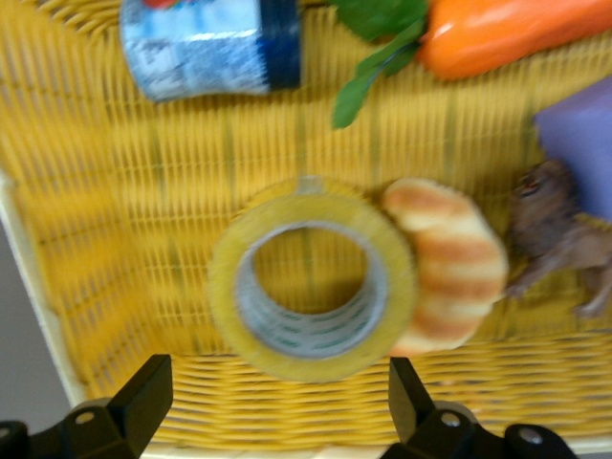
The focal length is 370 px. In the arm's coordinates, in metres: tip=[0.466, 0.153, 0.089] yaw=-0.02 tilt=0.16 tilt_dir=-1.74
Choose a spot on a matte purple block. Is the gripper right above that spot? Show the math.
Matte purple block: at (583, 139)
Spot straight below the gripper: (294, 283)
Error right in the image: about 0.146 m
Error up in the image: about 0.095 m
Image right, in the arm's axes = (cos(yaw), sin(yaw)) = (cos(-0.02), sin(-0.02)) = (1.000, -0.020)
Image up, in the arm's axes = (-sin(yaw), cos(yaw)) = (0.020, 1.000)
Move = error right * image right + error up * image up = 0.146 * (1.000, -0.020) + 0.095 * (0.020, 1.000) = (0.148, 0.092) m
Target = tip + move = (0.466, 0.153) + (0.148, 0.092) = (0.614, 0.245) m
Distance to move = sqrt(0.148^2 + 0.092^2) = 0.174 m
Lined up (within 0.02 m)? 0.174 >= 0.02, so no
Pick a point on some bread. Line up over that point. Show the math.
Bread: at (449, 268)
Spot straight below the gripper: (294, 283)
Error right in the image: about 0.089 m
Error up in the image: about 0.026 m
Image right, in the arm's axes = (cos(yaw), sin(yaw)) = (cos(-0.02), sin(-0.02)) = (1.000, -0.020)
Image up, in the arm's axes = (-sin(yaw), cos(yaw)) = (0.020, 1.000)
Move = error right * image right + error up * image up = 0.089 * (1.000, -0.020) + 0.026 * (0.020, 1.000) = (0.090, 0.024) m
Target = tip + move = (0.466, 0.153) + (0.090, 0.024) = (0.556, 0.177) m
Distance to move = sqrt(0.090^2 + 0.024^2) = 0.093 m
Lined up before moving (within 0.02 m)? 0.093 >= 0.02, so no
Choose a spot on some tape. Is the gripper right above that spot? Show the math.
Tape: at (312, 278)
Spot straight below the gripper: (294, 283)
Error right in the image: about 0.012 m
Error up in the image: about 0.003 m
Image right, in the arm's axes = (cos(yaw), sin(yaw)) = (cos(-0.02), sin(-0.02)) = (1.000, -0.020)
Image up, in the arm's axes = (-sin(yaw), cos(yaw)) = (0.020, 1.000)
Move = error right * image right + error up * image up = 0.012 * (1.000, -0.020) + 0.003 * (0.020, 1.000) = (0.012, 0.003) m
Target = tip + move = (0.466, 0.153) + (0.012, 0.003) = (0.478, 0.156) m
Distance to move = sqrt(0.012^2 + 0.003^2) = 0.012 m
Lined up (within 0.02 m)? 0.012 < 0.02, so yes
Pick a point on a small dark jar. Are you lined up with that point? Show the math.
Small dark jar: at (210, 46)
Spot straight below the gripper: (294, 283)
Error right in the image: about -0.034 m
Error up in the image: about 0.137 m
Image right, in the arm's axes = (cos(yaw), sin(yaw)) = (cos(-0.02), sin(-0.02)) = (1.000, -0.020)
Image up, in the arm's axes = (-sin(yaw), cos(yaw)) = (0.020, 1.000)
Move = error right * image right + error up * image up = -0.034 * (1.000, -0.020) + 0.137 * (0.020, 1.000) = (-0.031, 0.138) m
Target = tip + move = (0.466, 0.153) + (-0.031, 0.138) = (0.435, 0.291) m
Distance to move = sqrt((-0.031)^2 + 0.138^2) = 0.141 m
Lined up (within 0.02 m)? 0.141 >= 0.02, so no
